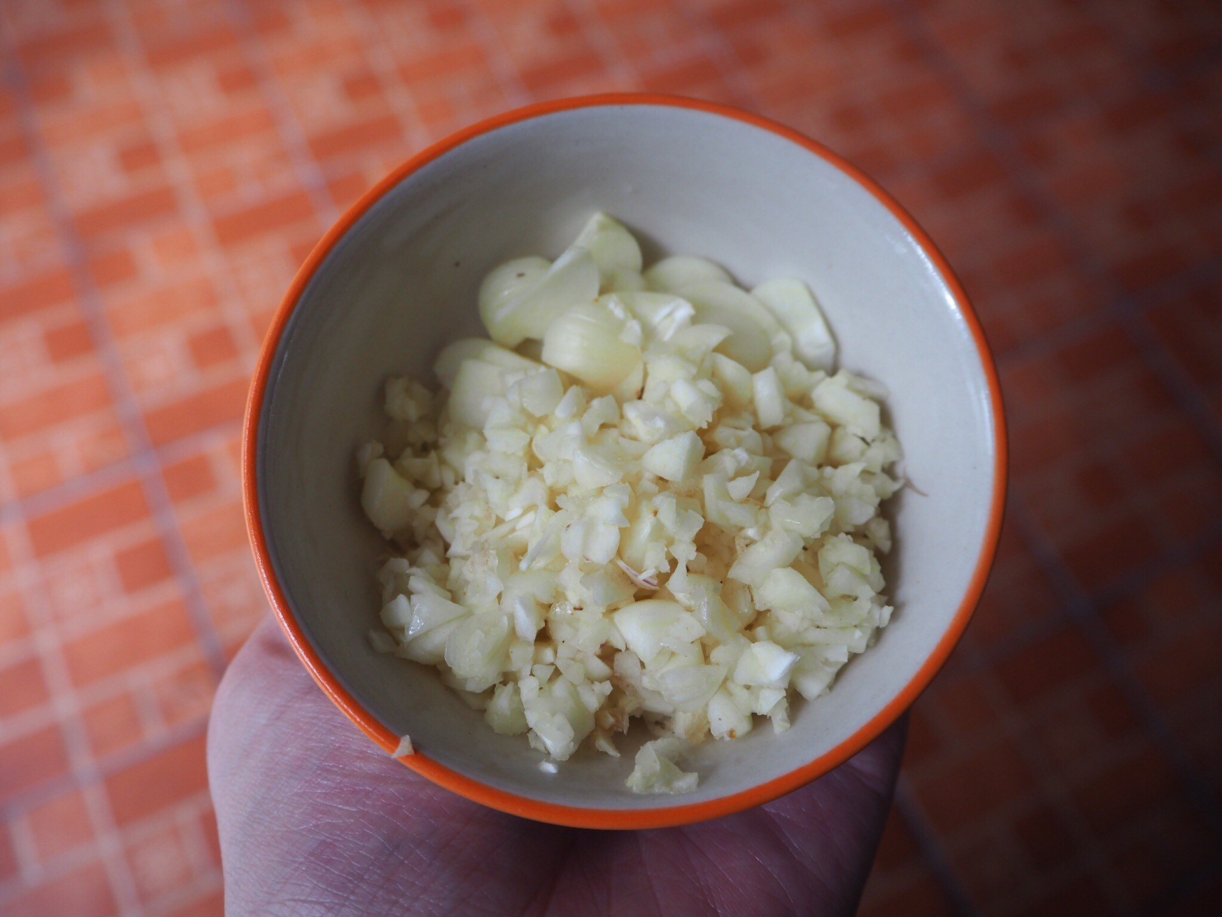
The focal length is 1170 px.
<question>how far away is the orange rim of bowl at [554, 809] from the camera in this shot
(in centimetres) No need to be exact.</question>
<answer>Approx. 16 cm</answer>
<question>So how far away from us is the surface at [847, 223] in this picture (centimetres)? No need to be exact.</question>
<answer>Approx. 19 cm</answer>
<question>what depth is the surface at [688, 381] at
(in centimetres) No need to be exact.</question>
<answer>Approx. 19 cm</answer>
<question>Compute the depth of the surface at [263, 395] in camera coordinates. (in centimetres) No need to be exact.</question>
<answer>Approx. 17 cm</answer>
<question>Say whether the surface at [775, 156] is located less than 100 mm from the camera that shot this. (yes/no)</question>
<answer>No</answer>
